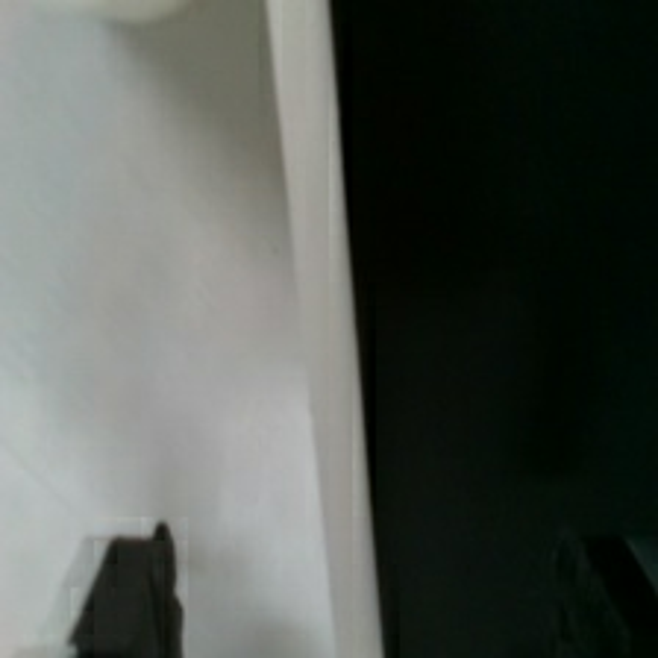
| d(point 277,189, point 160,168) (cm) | 2.0 |
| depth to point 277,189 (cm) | 7.9 |
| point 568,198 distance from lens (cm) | 8.6 |
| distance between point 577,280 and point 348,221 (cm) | 4.4 |
